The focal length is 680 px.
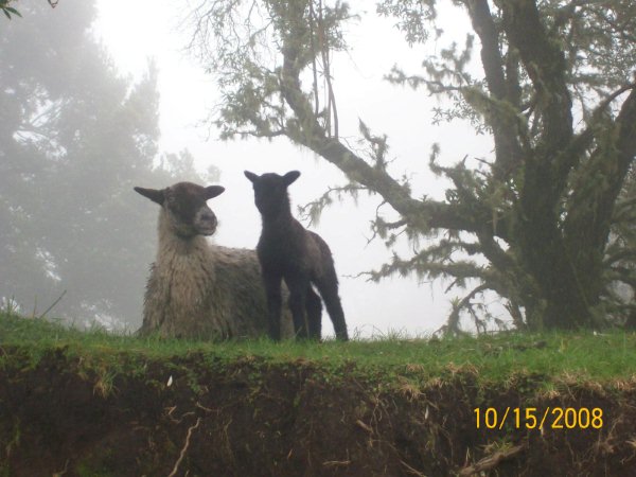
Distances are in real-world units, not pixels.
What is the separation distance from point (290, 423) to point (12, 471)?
2.13 metres

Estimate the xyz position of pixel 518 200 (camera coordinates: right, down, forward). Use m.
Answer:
(3.16, -0.59, 10.70)

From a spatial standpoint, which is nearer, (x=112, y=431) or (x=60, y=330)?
(x=112, y=431)

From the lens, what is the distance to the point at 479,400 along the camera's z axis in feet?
15.8

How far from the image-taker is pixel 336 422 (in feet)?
15.6

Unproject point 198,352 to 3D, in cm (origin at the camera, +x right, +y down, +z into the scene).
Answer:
(-95, 91, 541)

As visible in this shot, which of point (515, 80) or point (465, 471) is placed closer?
point (465, 471)

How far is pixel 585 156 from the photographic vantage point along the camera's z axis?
12.6 meters

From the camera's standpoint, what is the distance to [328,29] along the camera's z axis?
1234 centimetres

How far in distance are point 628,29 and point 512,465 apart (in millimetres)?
10655

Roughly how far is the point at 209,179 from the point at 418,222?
17076 millimetres

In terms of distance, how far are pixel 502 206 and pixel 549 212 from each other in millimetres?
798

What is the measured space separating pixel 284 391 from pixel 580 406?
6.81 ft

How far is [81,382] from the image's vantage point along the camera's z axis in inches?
205

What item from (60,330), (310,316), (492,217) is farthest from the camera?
(492,217)

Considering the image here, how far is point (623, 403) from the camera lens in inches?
182

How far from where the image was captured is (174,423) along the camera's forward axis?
5016 millimetres

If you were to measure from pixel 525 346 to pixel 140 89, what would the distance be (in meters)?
30.7

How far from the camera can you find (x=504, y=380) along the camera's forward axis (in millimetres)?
4910

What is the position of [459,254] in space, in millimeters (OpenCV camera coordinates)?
(2998, 348, 14414)

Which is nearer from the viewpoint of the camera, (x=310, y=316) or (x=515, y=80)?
(x=310, y=316)

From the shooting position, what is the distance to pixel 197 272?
777 centimetres

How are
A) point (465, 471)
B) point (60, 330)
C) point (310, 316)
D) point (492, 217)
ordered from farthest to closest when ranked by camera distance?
point (492, 217), point (310, 316), point (60, 330), point (465, 471)
